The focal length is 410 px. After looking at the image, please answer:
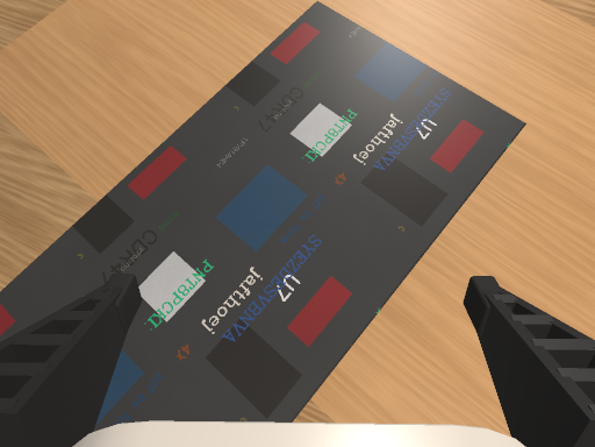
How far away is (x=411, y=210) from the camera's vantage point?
0.18 meters

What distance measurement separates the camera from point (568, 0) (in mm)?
294

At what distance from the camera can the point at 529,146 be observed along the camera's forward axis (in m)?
0.25

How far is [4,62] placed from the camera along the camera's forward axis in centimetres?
29.9

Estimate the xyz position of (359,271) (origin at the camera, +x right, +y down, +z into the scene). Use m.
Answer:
(0.026, 0.020, 0.172)

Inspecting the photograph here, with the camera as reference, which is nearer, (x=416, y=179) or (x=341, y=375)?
(x=416, y=179)

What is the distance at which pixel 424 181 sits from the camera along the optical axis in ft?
0.61

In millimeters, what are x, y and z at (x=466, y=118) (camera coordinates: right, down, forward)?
(81, -50, 196)

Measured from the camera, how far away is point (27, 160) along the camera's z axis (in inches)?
10.57

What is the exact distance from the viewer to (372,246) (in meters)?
0.18

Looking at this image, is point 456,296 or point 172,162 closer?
point 172,162

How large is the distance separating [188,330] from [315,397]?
0.08m

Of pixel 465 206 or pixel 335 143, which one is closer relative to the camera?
pixel 335 143

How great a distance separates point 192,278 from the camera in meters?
0.17

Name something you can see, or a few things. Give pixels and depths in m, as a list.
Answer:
- box [272,225]: 0.181 m

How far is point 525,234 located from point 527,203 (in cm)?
2.0

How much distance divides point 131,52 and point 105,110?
0.165 feet
